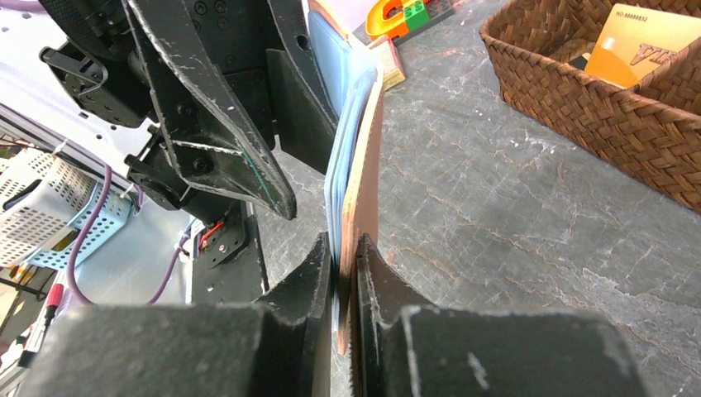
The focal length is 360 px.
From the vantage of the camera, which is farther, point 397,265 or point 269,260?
point 269,260

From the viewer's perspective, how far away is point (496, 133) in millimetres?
336

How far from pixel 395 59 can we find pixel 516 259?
321 mm

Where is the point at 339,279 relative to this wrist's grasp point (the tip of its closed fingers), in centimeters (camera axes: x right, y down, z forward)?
(-0.1, 0.9, -3.6)

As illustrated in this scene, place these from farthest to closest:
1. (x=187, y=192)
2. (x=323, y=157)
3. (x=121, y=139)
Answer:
(x=187, y=192) → (x=121, y=139) → (x=323, y=157)

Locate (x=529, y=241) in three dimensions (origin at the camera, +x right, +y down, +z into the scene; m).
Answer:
(0.133, 0.031, 0.262)

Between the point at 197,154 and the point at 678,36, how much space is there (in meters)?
0.33

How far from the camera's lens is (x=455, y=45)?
0.45 m

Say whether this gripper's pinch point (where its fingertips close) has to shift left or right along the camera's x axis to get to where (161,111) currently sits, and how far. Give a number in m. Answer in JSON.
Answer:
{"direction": "left", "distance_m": 0.087}

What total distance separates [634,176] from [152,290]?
0.59 meters

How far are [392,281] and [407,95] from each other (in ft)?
1.29

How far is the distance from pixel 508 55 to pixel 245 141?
23.3 centimetres

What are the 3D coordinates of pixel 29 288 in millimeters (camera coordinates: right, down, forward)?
(-3056, 847, 3390)

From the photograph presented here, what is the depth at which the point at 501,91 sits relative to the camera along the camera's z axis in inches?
13.45

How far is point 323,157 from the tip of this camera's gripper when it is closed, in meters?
0.05

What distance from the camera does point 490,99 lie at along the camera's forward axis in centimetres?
36.5

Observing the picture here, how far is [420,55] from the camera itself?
485 mm

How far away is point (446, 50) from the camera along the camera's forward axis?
457mm

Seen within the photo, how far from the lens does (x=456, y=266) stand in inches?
11.17

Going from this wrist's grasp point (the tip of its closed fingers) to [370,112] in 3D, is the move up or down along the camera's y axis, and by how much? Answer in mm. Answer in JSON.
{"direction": "up", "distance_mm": 46}

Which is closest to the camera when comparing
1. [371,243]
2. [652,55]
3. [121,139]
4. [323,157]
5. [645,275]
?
[371,243]

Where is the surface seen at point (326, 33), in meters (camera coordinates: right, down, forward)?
(-0.010, -0.073, 0.157)

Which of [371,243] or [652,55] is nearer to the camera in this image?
[371,243]

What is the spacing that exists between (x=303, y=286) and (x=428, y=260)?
0.749 ft

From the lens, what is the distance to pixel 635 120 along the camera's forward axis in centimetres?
20.4

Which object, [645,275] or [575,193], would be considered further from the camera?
[575,193]

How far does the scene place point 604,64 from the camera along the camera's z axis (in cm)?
29.3
